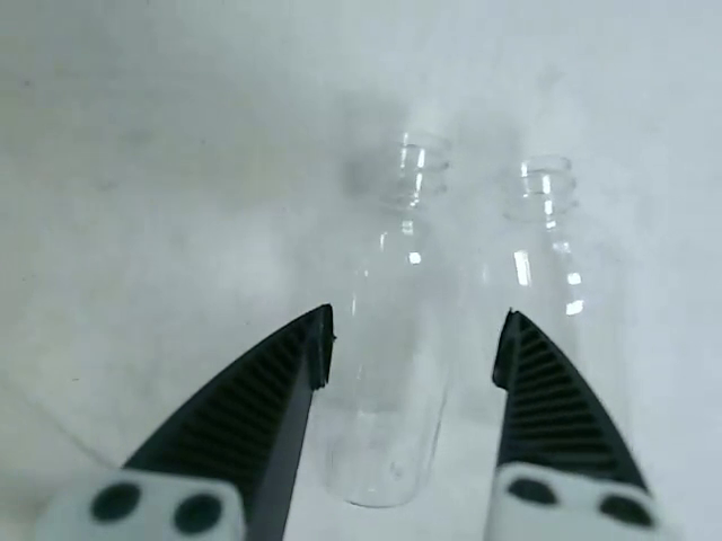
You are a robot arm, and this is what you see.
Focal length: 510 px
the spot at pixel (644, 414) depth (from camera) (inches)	7
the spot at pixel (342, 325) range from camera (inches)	7
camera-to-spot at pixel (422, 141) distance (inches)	6
